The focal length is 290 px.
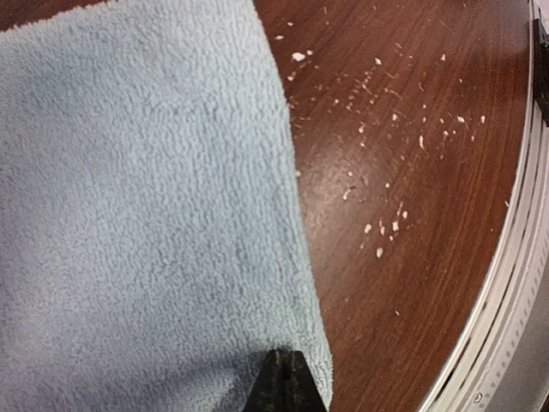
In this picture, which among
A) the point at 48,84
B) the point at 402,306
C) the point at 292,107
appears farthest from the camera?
the point at 402,306

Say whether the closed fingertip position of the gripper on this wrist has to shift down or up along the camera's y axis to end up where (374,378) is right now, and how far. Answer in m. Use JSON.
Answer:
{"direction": "down", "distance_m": 0.032}

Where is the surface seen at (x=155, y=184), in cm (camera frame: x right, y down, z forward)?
(-3.6, -0.9, 7.7)

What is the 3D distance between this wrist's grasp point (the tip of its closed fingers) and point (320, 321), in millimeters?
21

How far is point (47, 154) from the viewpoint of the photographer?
64 mm

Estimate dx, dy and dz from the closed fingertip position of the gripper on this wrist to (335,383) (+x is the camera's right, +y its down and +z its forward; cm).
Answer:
(2.4, 2.6, 2.6)

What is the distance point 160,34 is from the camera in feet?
0.242

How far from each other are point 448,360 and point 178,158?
0.197 m

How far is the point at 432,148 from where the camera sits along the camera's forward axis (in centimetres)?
13.8

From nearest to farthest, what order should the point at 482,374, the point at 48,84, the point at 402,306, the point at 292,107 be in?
the point at 48,84 < the point at 292,107 < the point at 402,306 < the point at 482,374

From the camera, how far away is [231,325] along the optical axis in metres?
0.086

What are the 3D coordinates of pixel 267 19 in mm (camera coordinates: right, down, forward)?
(-6, -80, 100)

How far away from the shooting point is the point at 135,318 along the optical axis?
7.5 cm

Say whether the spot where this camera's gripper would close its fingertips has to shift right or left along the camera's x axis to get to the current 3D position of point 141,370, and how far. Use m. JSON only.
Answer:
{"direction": "left", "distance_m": 0.046}

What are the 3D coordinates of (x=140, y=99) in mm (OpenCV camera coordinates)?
(-42, -34, 74)

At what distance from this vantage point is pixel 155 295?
0.078m

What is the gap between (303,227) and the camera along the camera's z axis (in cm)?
10.9

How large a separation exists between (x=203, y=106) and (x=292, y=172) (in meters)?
0.037

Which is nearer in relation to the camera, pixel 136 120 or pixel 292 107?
pixel 136 120

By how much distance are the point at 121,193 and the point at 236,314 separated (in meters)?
0.051

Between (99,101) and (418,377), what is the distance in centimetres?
20.4

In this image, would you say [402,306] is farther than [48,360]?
Yes

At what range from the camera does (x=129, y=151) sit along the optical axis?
0.243ft

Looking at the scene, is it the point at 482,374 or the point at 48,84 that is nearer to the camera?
the point at 48,84

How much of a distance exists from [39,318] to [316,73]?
0.446ft

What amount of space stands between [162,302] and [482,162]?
199 mm

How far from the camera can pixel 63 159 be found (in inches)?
2.61
